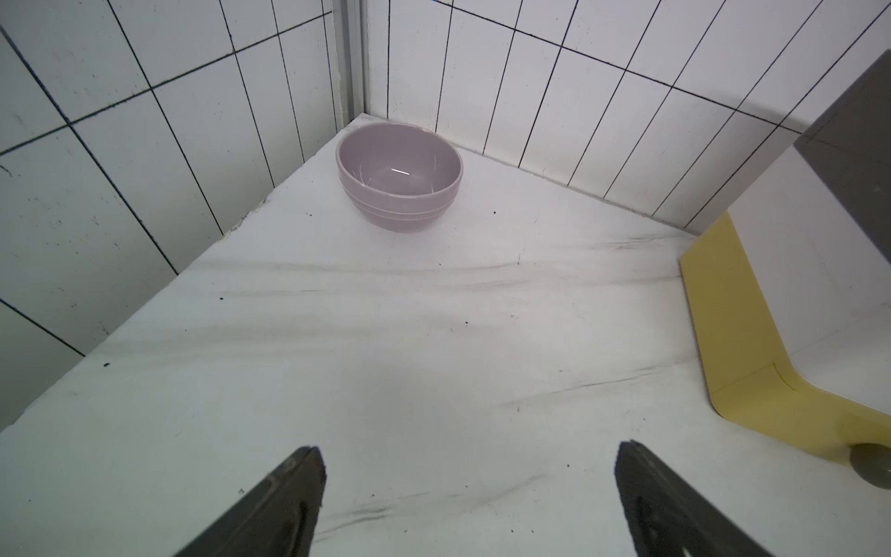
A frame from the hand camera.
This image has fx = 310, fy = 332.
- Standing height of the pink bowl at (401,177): 6.0 cm
